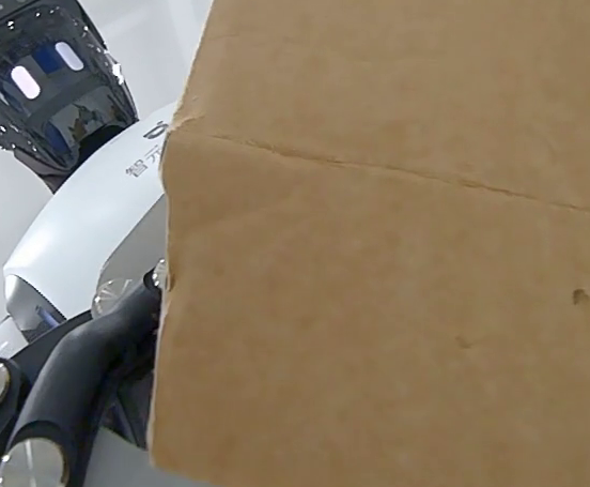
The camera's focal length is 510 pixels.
How far does the spot at pixel (400,287) lie from the point of view of this shot?
Answer:
6.6 centimeters
Which one is less deep in the scene, the spot at pixel (51,116) or the spot at pixel (401,284)?
Answer:
the spot at pixel (401,284)
From this vantage point, how far off is the spot at pixel (195,217)?
Answer:
6.4 centimeters
How far is the spot at pixel (560,239) from where the picture was taken?
Answer:
6.8 centimeters
Say how far the spot at pixel (469,231) is from the spot at pixel (400,287).
Answer:
1.1 centimeters
